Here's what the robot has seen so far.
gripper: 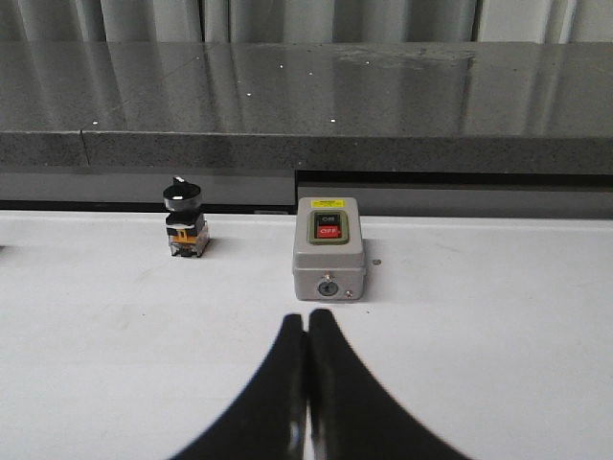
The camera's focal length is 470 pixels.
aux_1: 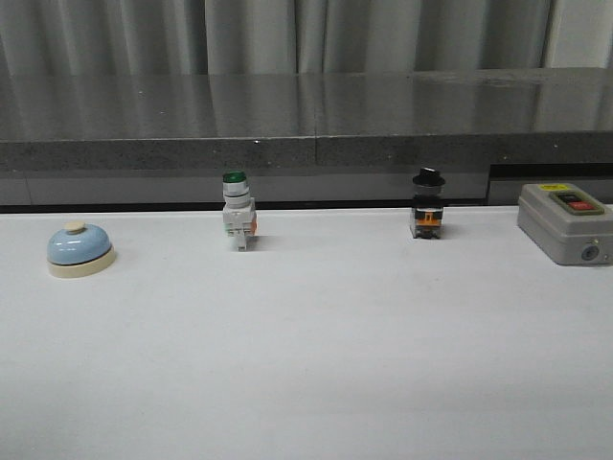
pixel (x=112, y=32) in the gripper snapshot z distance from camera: 105.4 cm
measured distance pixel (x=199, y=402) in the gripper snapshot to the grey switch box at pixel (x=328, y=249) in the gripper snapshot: 14.6 cm
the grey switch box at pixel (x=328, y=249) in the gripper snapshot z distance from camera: 37.5 cm
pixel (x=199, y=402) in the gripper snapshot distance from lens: 30.7 cm
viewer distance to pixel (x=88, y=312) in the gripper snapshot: 38.8 cm
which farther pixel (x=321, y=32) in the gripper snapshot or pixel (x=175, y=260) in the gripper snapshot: pixel (x=321, y=32) in the gripper snapshot
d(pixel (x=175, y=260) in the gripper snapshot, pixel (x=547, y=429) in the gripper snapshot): 32.9 cm
